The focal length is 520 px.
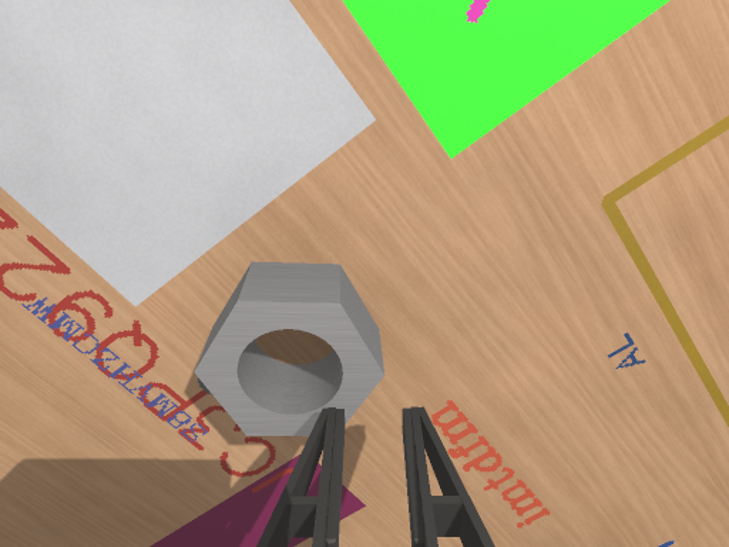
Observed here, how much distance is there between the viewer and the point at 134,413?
15.2cm

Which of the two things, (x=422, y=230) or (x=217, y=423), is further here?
(x=217, y=423)

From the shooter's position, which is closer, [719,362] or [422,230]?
[422,230]

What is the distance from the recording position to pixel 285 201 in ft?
0.411

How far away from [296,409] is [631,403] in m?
0.101

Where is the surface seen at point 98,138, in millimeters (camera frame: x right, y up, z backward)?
(-59, 30, -117)

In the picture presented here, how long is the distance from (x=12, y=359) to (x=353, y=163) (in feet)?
0.351

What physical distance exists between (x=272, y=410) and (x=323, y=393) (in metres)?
0.013

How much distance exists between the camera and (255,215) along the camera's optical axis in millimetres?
126

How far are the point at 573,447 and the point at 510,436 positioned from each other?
0.021 m

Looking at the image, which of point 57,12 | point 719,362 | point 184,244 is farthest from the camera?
point 719,362

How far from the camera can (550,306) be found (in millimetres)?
141

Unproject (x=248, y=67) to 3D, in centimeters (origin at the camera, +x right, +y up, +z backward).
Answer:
(-2.5, 4.4, -11.2)

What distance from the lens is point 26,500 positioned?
0.542 feet

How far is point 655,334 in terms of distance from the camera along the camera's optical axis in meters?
0.147

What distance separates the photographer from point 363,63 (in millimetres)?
112

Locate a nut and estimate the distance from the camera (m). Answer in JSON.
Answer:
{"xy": [281, 385], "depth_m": 0.137}

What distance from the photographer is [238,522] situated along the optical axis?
17.3cm
